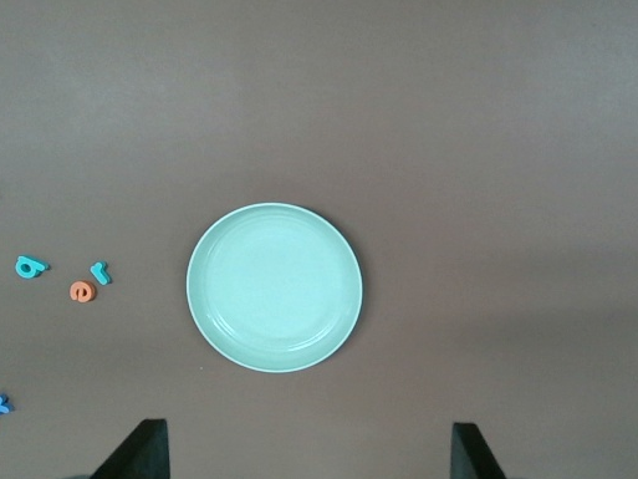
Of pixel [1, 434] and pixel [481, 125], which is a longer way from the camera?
pixel [1, 434]

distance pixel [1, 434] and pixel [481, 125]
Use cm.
70.8

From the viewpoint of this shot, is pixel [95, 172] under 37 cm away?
Nope

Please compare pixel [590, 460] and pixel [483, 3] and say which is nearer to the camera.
pixel [483, 3]

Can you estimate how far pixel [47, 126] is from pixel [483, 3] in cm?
49.3

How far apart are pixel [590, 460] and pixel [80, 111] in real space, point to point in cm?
74.1

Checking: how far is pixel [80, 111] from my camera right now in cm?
55.2

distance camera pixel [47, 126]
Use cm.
55.8

